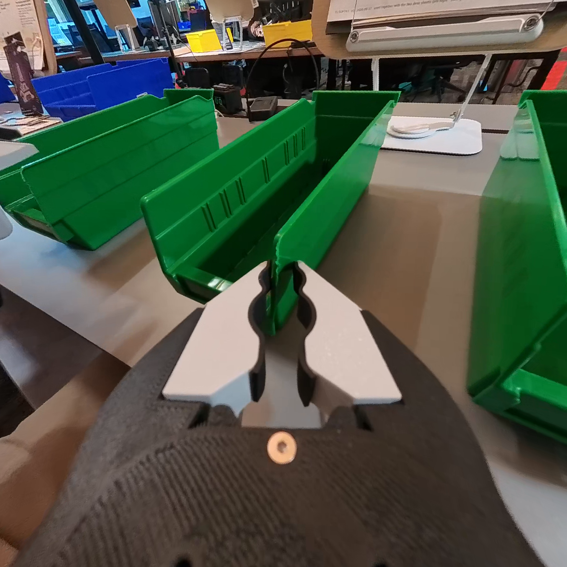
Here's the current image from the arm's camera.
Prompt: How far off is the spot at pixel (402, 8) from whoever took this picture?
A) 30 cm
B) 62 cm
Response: A

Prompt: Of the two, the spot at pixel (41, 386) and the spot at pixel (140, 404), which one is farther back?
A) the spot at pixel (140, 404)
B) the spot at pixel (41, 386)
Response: B

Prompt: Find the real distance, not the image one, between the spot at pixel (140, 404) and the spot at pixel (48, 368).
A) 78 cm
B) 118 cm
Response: A

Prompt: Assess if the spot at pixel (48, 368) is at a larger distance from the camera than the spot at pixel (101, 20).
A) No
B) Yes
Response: A

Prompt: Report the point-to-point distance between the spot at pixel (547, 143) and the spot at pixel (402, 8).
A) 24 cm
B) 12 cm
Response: A

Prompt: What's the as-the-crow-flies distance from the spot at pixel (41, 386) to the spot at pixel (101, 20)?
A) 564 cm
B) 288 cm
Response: A

